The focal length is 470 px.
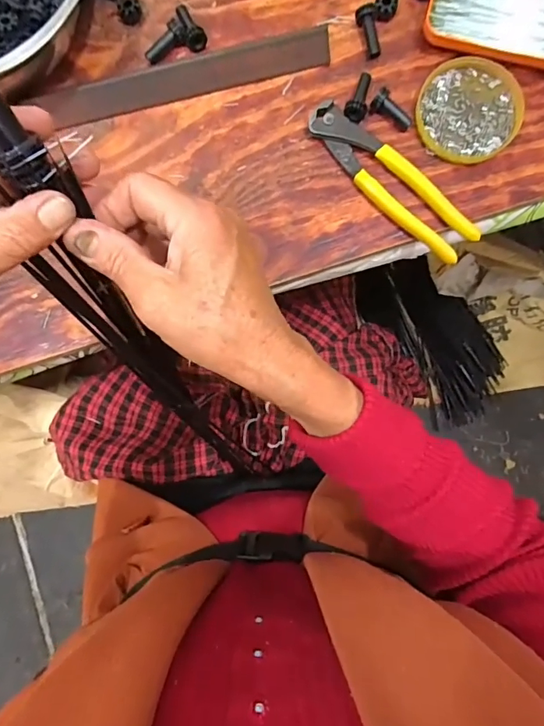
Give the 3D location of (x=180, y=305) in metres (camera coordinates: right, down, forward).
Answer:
(-0.044, -0.028, 0.224)

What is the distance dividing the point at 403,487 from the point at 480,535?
52mm

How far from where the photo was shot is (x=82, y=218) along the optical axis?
0.234 m

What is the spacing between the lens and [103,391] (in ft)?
1.741

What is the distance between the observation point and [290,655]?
21.9cm

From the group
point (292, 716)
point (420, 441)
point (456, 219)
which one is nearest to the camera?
point (292, 716)

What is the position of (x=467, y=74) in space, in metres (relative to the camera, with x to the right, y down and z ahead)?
(0.164, -0.242, 0.390)

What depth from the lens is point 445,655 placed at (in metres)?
0.176

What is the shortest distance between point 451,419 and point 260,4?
940 mm

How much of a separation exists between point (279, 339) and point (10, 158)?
147mm

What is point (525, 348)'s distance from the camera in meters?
1.118

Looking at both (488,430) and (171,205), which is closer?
(171,205)

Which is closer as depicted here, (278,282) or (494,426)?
(278,282)

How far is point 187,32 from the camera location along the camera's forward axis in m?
0.388

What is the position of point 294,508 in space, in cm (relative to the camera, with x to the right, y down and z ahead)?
(2.0, 13.0, 41.5)

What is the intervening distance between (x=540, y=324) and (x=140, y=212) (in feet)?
3.527

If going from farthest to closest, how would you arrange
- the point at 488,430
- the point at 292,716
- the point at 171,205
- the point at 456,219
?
the point at 488,430, the point at 456,219, the point at 171,205, the point at 292,716

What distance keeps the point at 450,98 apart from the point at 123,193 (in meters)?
0.302

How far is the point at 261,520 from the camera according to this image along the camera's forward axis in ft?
1.325

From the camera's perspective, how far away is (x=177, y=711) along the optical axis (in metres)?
0.186

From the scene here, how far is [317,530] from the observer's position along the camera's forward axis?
1.262ft

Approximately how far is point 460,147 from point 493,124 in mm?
34
